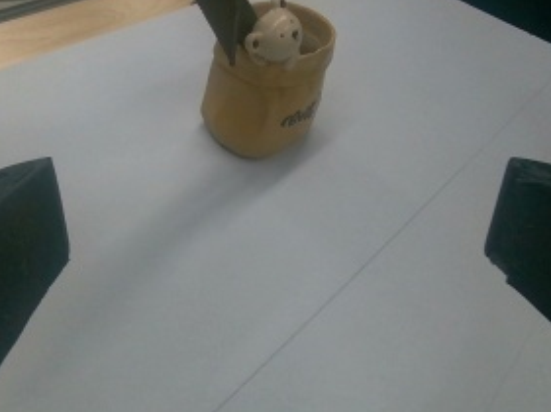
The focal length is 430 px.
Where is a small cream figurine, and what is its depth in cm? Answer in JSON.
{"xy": [273, 40], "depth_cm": 22.5}
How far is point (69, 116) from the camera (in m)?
0.30
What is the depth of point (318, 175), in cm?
30.0
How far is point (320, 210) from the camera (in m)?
0.28
